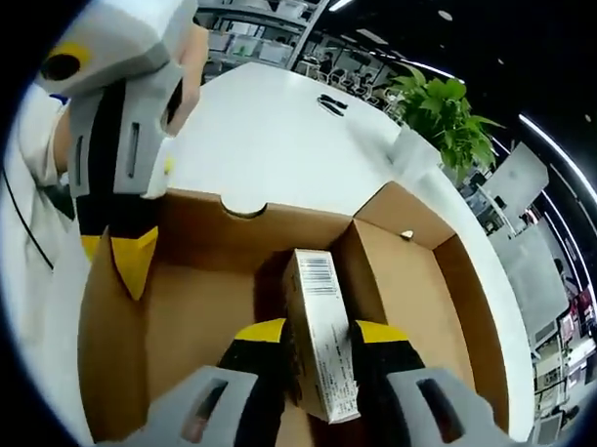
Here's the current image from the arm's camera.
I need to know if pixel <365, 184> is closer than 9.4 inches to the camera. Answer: no
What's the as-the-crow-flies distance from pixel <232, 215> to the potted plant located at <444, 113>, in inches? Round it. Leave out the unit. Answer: 22
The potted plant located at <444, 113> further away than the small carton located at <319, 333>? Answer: yes
